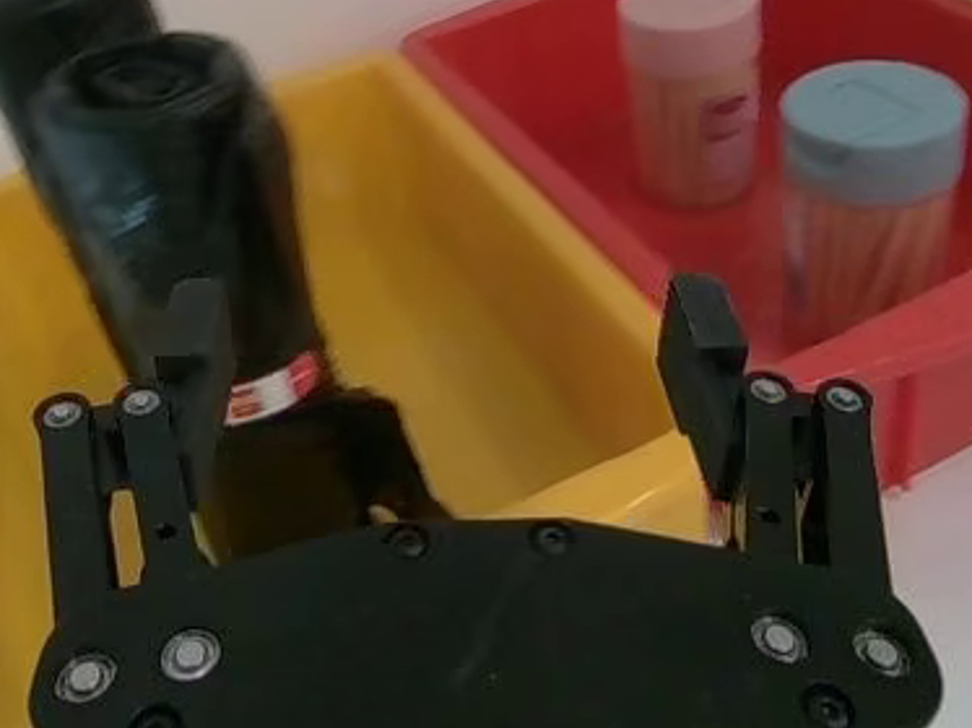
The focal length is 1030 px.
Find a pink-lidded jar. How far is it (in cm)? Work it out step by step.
Location: (690, 27)
Edge pixels: (630, 88), (757, 88)
Apparent size = 757 − 630 = 127 px
Physical size ≈ 5.0 cm
Depth = focal length × physical size ÷ apparent size = 1030 × 5.0 ÷ 127 = 40.6 cm
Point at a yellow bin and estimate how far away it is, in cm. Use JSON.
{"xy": [466, 302], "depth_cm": 39.7}
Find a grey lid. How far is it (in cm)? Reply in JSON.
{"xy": [874, 131], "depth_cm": 29.6}
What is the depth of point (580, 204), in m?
0.33
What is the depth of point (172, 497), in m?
0.14
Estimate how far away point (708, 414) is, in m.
0.15
